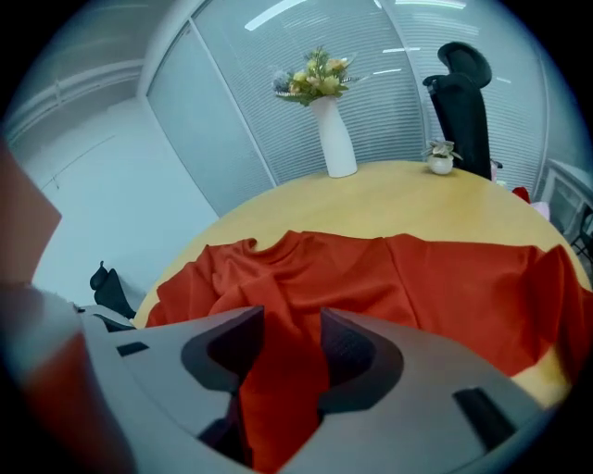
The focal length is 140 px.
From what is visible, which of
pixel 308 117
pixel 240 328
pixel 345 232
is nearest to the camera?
pixel 240 328

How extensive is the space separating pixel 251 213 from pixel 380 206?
1.189 ft

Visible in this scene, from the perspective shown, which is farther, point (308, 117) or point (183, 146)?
point (183, 146)

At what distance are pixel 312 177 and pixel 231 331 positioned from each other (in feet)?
1.749

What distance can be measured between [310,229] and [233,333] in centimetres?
21.0

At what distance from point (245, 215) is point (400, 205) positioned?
427 mm

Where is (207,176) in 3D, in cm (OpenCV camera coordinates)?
(-93.7, -67.9, 130.2)

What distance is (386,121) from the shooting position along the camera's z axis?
54.1 centimetres

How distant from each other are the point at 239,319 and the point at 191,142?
1714 millimetres

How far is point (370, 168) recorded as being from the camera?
1.239 ft

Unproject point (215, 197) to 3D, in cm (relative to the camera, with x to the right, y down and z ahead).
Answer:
(-92.3, -48.7, 149.4)

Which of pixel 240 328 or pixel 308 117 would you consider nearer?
pixel 240 328

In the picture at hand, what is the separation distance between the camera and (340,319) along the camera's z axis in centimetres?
7.2

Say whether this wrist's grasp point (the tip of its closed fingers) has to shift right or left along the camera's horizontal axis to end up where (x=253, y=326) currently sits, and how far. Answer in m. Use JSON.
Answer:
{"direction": "left", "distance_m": 0.019}

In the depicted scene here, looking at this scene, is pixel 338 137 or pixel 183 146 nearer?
pixel 338 137

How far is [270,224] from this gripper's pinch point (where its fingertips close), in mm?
240

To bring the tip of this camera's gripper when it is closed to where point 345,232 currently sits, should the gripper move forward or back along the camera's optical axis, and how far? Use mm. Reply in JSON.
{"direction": "forward", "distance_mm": 102}

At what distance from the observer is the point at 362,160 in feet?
2.449

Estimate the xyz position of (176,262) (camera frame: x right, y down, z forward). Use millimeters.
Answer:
(-399, 81, 392)

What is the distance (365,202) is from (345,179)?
165 millimetres

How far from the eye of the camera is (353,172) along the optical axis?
1.271 feet

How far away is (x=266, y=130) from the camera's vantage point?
82.2 cm

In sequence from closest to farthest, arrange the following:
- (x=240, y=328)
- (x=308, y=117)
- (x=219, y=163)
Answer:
(x=240, y=328) → (x=308, y=117) → (x=219, y=163)

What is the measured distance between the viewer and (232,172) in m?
1.170

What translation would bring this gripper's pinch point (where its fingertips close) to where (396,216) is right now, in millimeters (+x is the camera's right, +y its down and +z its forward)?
(172, -89, 87)

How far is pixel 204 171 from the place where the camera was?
1268mm

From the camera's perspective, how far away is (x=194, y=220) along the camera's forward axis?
1489mm
